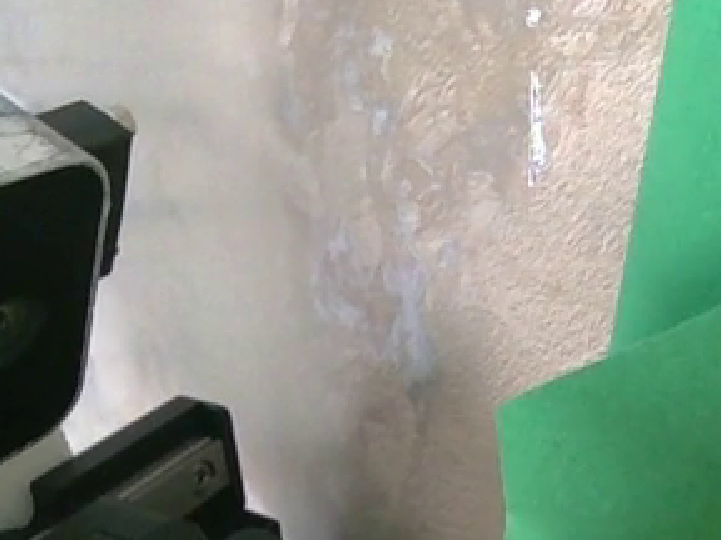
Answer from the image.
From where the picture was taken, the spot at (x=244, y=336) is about 208 mm away.
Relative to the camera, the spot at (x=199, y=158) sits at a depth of 220 mm.
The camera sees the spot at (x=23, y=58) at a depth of 392 mm.
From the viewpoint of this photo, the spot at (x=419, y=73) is 133 mm away.
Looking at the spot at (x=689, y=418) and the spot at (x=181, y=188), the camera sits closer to the spot at (x=689, y=418).
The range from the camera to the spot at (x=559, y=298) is 110 mm.
